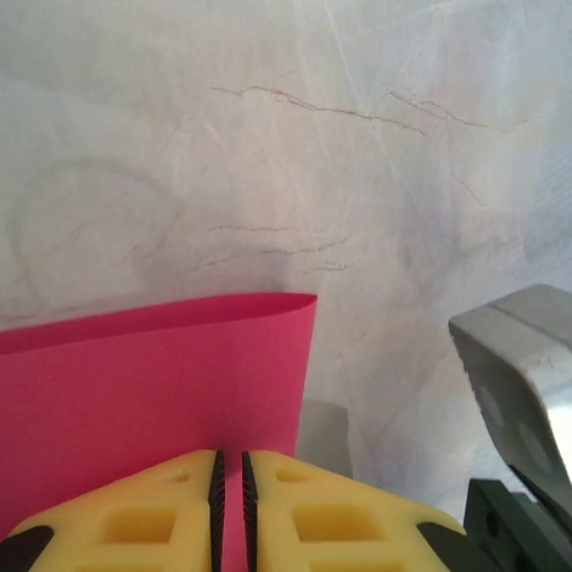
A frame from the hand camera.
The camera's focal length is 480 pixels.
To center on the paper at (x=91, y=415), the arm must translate left.
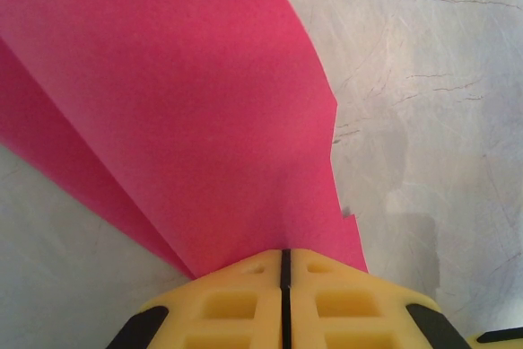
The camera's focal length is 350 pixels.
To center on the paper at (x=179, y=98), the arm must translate left.
